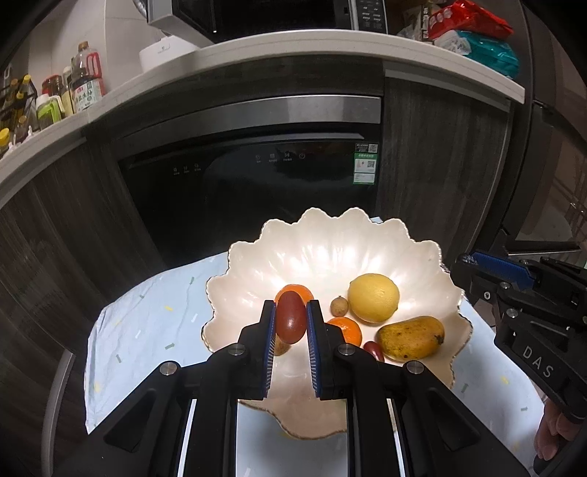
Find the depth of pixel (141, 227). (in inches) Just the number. 20.9
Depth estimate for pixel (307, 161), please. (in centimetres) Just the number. 39.6
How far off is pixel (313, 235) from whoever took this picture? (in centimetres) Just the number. 31.6
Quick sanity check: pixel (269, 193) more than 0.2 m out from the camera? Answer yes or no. yes
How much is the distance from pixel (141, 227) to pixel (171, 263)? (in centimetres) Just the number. 15.6
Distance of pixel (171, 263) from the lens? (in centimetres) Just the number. 63.4
